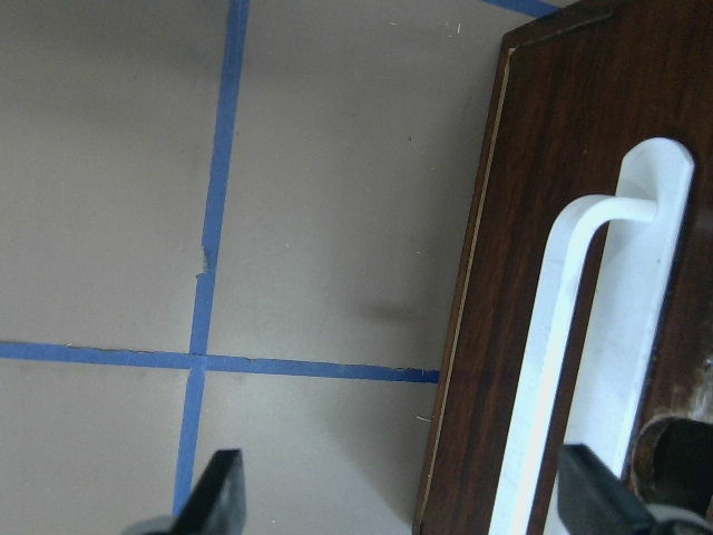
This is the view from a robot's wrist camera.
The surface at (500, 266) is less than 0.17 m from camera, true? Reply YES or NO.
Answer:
NO
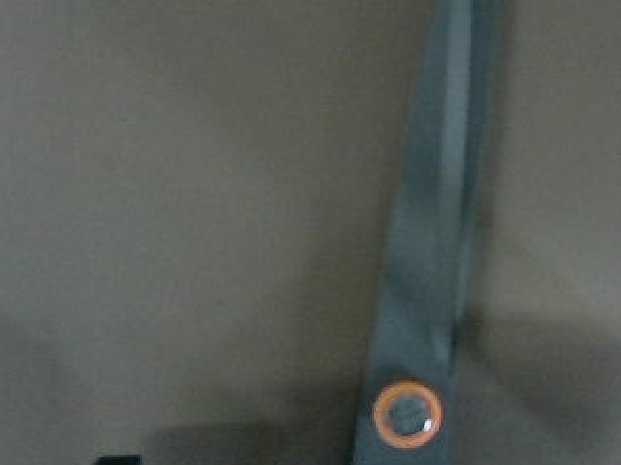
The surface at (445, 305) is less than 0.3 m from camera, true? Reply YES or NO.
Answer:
YES
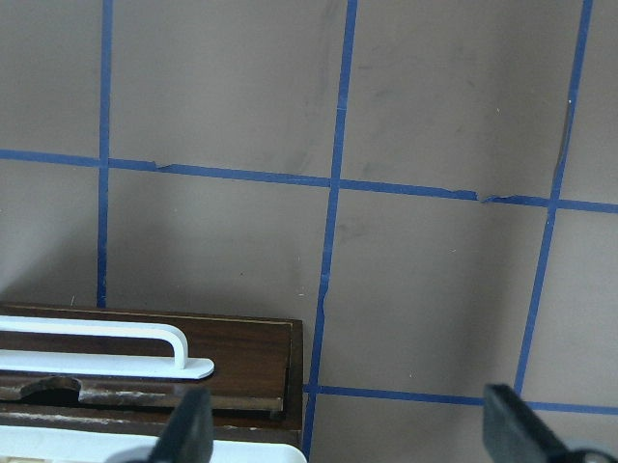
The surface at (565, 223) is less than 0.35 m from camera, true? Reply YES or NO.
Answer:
NO
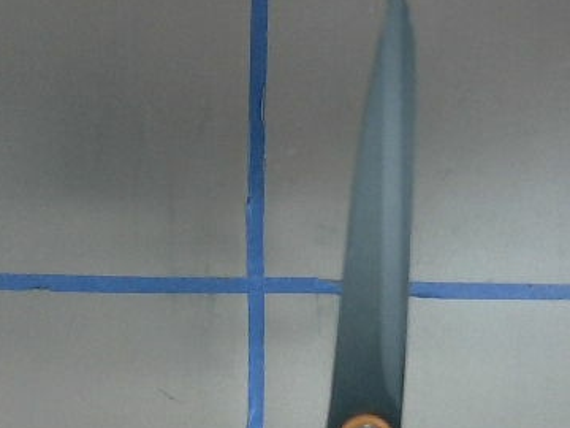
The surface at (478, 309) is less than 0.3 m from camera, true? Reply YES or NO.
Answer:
NO
